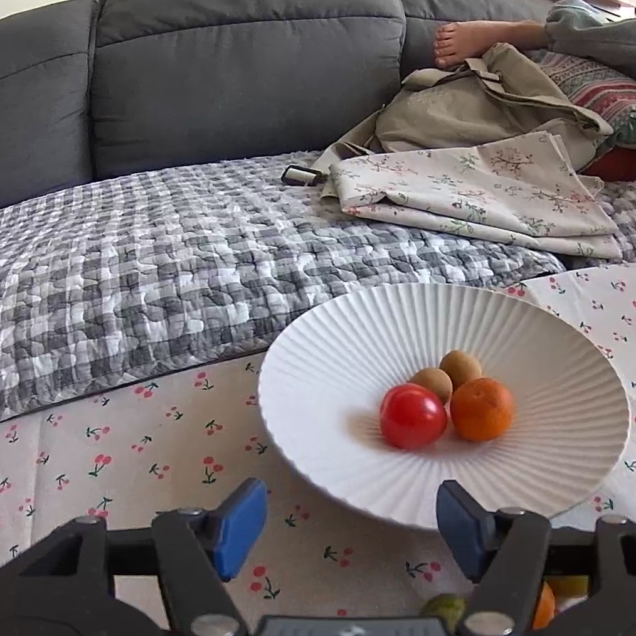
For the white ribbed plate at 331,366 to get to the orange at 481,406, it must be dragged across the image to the right.
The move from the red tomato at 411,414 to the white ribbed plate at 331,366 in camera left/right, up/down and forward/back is 4 cm to the left, 3 cm up and 4 cm forward.
